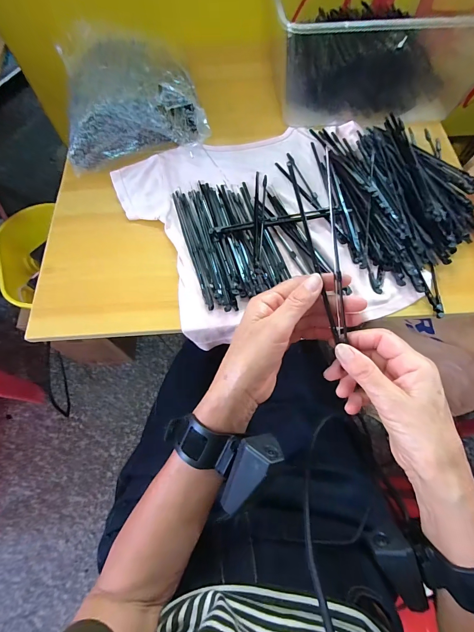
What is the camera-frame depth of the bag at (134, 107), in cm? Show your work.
Opposite edges: (68, 117), (207, 118)
Real size parallel to the image plane ≈ 21.8 cm
Size in the image = √((207 - 68)² + (118 - 117)²) = 139 px
Focal length ≈ 300 px
Distance = focal length × real size / size in the image = 300 × 21.8 / 139 = 47.1 cm
